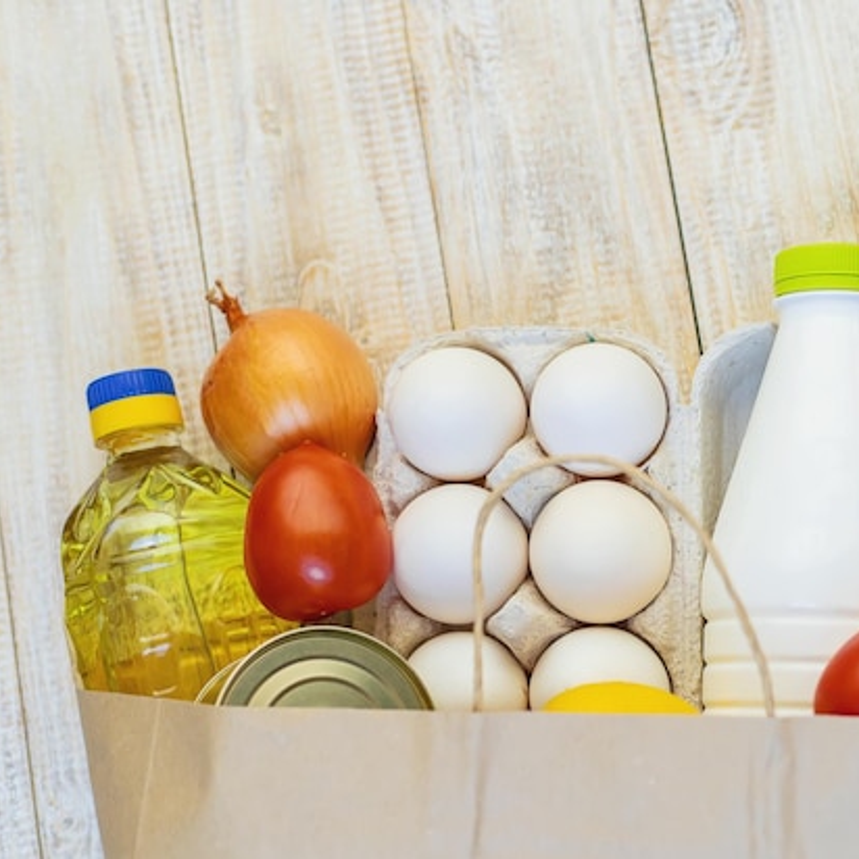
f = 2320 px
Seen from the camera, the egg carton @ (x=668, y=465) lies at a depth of 78.8 cm.
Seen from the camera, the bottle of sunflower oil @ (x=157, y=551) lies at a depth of 77.8 cm.
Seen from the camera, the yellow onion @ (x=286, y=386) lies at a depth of 77.8 cm.
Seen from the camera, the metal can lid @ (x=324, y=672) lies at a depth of 71.7 cm.
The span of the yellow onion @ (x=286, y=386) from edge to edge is 6.0 cm.
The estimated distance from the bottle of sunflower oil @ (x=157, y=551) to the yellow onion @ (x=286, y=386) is 7.0 cm.
